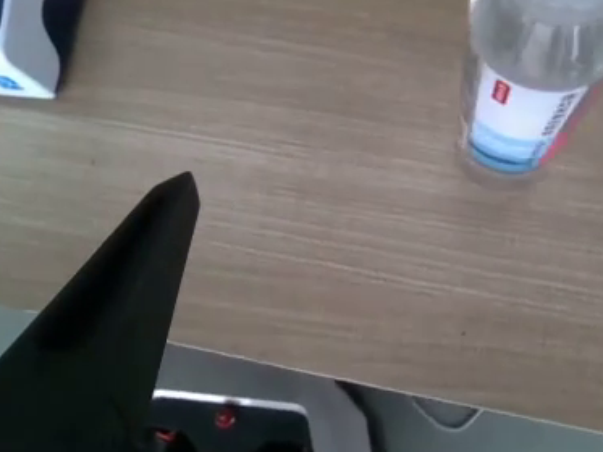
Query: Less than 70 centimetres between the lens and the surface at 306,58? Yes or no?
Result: Yes
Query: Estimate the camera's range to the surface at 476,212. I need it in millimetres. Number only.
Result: 328
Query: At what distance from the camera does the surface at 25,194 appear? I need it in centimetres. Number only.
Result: 39.7
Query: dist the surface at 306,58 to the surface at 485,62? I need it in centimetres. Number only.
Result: 20.2
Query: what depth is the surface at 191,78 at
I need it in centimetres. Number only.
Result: 38.7
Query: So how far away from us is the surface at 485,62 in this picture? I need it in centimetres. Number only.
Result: 18.9
